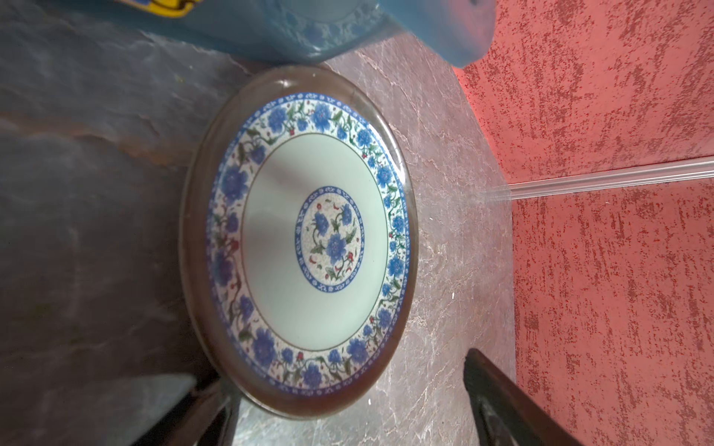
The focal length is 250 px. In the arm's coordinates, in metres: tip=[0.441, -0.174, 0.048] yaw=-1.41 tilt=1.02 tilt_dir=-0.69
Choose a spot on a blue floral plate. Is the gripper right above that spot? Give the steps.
Blue floral plate: pixel (312, 240)
Where the gripper would land: (296, 347)
Offset right in the image ≈ 0.009 m
Offset up in the image ≈ 0.046 m
Image right, in the arm's axes = (cos(yaw), sin(yaw)) = (cos(-1.41), sin(-1.41)) = (0.160, -0.987)
Image up, in the arm's axes = (-sin(yaw), cos(yaw)) = (0.987, 0.160)
Move = offset right × image right + offset up × image up = 0.009 × (0.160, -0.987) + 0.046 × (0.987, 0.160) = (0.047, -0.002) m
New position = tip + move = (0.441, -0.174) + (0.047, -0.002) = (0.488, -0.176) m
Distance to move = √(0.047² + (-0.002)²) = 0.047 m
Lined up (within 0.02 m)? 0.047 ≥ 0.02, so no
